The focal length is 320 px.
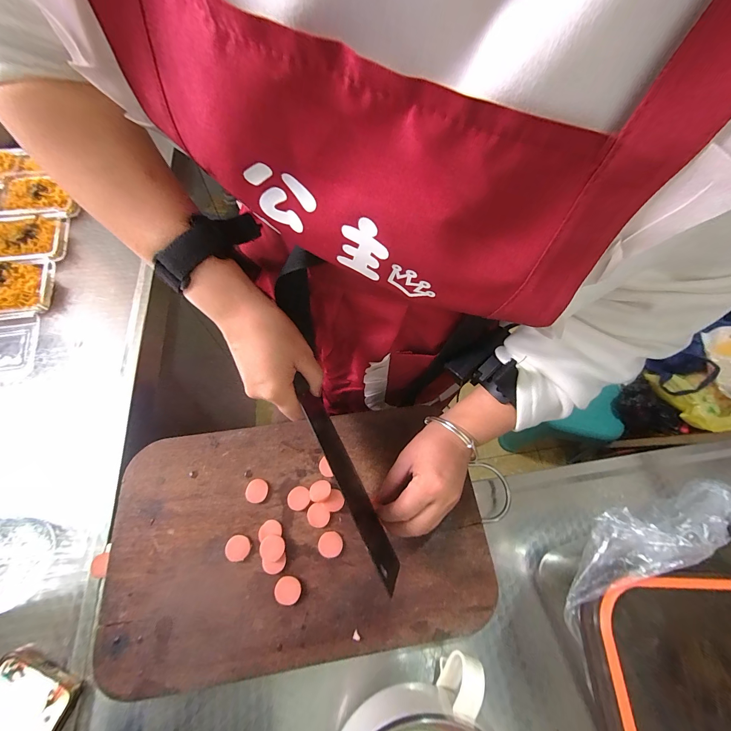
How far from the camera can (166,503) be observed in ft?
1.068

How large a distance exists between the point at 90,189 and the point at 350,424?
0.954 feet

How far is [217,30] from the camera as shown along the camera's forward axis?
12.0 cm

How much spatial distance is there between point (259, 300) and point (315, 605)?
27.6 cm

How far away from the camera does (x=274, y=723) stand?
339 millimetres

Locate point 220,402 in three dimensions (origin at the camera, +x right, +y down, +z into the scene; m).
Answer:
(-0.474, 0.122, 1.053)

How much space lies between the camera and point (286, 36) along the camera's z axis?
0.367ft

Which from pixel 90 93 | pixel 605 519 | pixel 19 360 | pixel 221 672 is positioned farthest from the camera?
pixel 19 360

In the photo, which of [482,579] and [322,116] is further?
[482,579]

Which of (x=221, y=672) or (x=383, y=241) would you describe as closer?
(x=383, y=241)

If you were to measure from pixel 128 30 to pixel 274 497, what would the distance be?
0.344m

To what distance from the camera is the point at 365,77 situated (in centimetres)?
11.6

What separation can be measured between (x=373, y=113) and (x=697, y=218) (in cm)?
14.0

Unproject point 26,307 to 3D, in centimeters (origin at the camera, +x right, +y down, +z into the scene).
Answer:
(-45.3, -7.8, 42.9)

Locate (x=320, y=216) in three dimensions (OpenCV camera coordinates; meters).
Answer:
(-0.026, -0.086, 0.186)

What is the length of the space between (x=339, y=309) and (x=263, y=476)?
0.631ft

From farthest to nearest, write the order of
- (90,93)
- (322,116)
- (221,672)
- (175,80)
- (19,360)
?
(19,360) > (221,672) > (90,93) > (175,80) > (322,116)

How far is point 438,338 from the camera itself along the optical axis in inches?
12.66

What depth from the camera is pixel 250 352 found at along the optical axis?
25.4cm

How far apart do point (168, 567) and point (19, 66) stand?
380 millimetres

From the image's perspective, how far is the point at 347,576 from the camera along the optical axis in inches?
11.93

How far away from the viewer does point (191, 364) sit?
0.981 m
